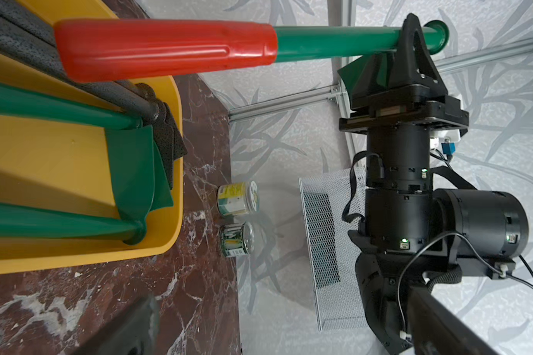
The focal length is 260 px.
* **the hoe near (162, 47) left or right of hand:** left
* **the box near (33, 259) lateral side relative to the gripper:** left
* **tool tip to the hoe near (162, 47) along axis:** 0.076 metres
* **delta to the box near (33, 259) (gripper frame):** left: 0.172 metres / down: 0.052 metres / forward: 0.068 metres
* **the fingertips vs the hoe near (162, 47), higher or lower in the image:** lower
